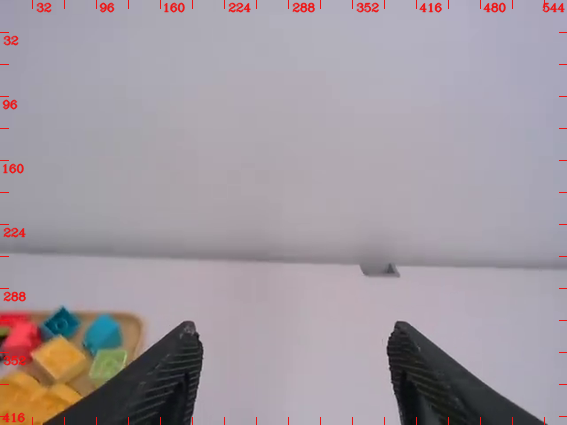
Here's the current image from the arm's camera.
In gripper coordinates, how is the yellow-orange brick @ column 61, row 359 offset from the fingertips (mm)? 249 left, then 230 down, then 194 forward
